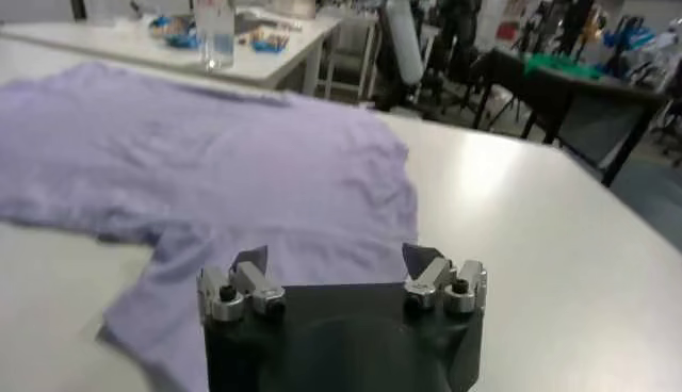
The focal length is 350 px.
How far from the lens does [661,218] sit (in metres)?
1.981

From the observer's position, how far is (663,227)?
6.228 feet
